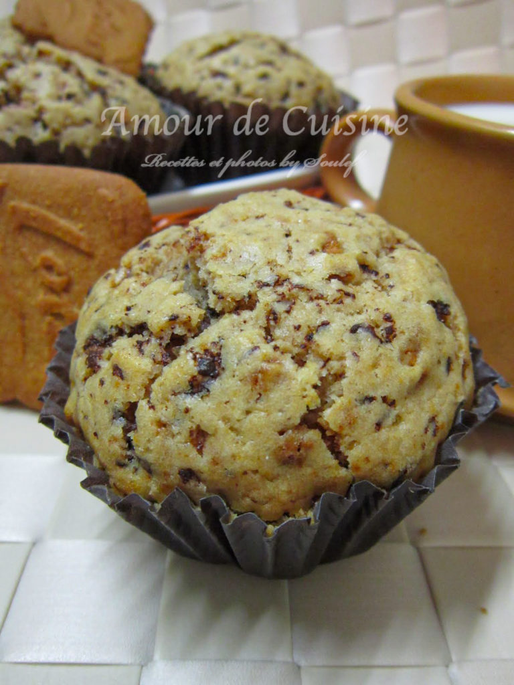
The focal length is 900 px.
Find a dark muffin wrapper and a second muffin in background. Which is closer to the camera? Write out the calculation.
Dark muffin wrapper: pixel (248, 530), depth ≈ 15.7 cm
Second muffin in background: pixel (250, 92), depth ≈ 25.3 cm
Comparison: 15.7 < 25.3
Closer: dark muffin wrapper
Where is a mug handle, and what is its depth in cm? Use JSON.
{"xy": [343, 150], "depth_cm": 23.1}
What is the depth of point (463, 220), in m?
0.186
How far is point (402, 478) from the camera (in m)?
0.160
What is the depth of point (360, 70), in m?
0.316
